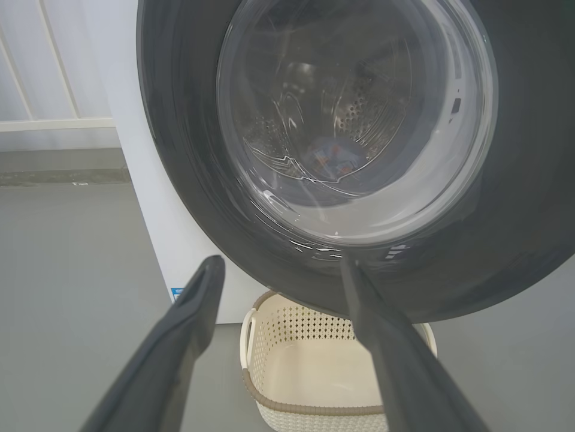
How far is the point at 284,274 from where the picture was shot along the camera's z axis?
0.415 metres

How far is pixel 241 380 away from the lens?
0.549 meters

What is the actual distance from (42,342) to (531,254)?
33.38 inches

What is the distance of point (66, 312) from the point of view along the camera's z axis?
0.675 metres

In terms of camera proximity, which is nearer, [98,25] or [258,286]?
[98,25]

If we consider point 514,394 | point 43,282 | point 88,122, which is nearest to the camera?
point 514,394

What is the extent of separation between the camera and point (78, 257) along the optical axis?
0.807 m

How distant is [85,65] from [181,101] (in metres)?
0.796

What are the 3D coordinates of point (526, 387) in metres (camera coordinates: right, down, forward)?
(0.435, 0.313, 0.512)

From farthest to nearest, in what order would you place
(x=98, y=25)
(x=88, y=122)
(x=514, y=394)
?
(x=88, y=122)
(x=514, y=394)
(x=98, y=25)

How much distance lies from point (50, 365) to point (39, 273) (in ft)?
1.000

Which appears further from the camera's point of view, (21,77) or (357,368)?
(21,77)

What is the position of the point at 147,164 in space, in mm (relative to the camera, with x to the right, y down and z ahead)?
(-208, -76, 432)

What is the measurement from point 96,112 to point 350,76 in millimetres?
947

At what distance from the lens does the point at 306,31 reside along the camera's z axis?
37.0 cm

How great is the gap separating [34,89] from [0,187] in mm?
443

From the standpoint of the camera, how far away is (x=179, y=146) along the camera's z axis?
1.261 feet

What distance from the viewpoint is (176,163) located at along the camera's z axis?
1.296 ft

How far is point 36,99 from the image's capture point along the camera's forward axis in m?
0.947

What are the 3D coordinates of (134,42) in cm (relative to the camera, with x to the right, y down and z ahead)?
(-19.0, -21.4, 35.3)

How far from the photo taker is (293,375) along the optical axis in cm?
55.8

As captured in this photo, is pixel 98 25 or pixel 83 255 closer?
pixel 98 25

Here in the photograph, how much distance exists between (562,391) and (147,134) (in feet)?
2.711
